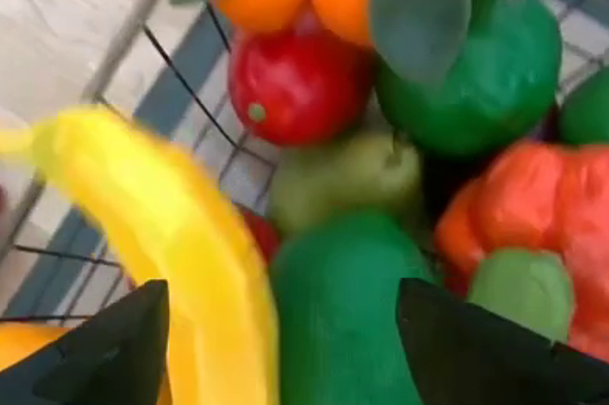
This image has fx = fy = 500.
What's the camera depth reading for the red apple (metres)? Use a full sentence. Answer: The photo places the red apple at a depth of 0.187 m.
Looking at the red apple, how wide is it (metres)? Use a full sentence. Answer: Side to side, the width of the red apple is about 0.056 m.
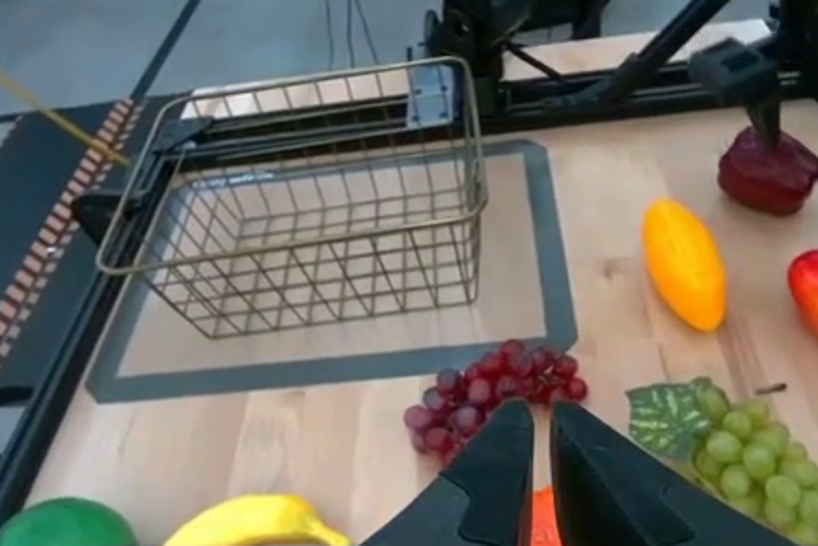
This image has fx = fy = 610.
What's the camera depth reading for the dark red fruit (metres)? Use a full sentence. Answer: The photo places the dark red fruit at a depth of 0.516 m.
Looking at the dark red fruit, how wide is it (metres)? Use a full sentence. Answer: Side to side, the width of the dark red fruit is about 0.076 m.
